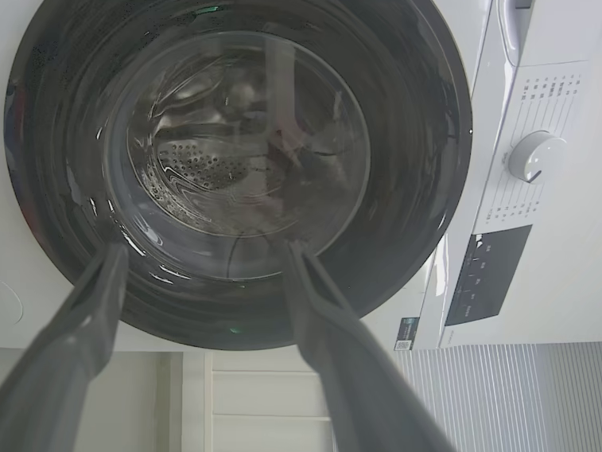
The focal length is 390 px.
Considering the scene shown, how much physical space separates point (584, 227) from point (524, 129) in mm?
201

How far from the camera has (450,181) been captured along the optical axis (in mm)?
439

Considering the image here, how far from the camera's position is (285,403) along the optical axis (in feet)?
6.752

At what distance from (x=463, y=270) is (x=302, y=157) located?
26.9 cm

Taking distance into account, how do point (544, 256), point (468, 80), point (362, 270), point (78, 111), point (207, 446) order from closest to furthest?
point (78, 111)
point (468, 80)
point (362, 270)
point (544, 256)
point (207, 446)

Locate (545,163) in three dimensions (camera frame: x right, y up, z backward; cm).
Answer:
(27.1, 7.0, -49.4)

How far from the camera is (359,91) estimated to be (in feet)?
1.358

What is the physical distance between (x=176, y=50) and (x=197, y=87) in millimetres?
54

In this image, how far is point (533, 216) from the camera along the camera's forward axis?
55.6cm

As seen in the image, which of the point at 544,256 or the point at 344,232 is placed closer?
the point at 344,232

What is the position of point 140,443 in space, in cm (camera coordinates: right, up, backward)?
(-64.8, -89.4, -148.9)

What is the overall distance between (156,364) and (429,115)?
1.712 meters

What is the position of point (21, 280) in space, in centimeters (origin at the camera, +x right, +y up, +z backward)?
(-40.3, -8.0, -50.1)

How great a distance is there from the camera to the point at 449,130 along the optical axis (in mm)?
416

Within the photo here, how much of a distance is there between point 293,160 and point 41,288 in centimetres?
40.6

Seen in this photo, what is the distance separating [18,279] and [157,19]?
416mm

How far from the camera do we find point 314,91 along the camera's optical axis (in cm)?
43.4

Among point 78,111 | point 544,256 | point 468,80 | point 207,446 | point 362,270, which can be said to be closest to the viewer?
point 78,111

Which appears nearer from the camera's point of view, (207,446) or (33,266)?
(33,266)

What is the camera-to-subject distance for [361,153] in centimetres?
45.8

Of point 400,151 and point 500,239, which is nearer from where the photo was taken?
point 400,151

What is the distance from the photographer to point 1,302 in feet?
1.702

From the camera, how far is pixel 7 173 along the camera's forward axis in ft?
1.374
